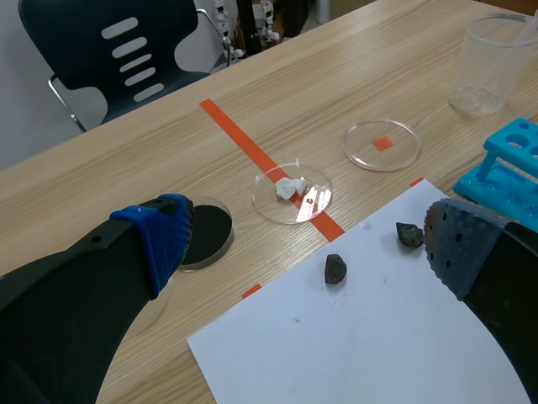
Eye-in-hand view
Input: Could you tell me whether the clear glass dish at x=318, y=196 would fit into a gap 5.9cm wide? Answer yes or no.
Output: No
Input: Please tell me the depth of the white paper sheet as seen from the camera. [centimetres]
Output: 28.3
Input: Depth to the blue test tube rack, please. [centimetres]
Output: 33.2
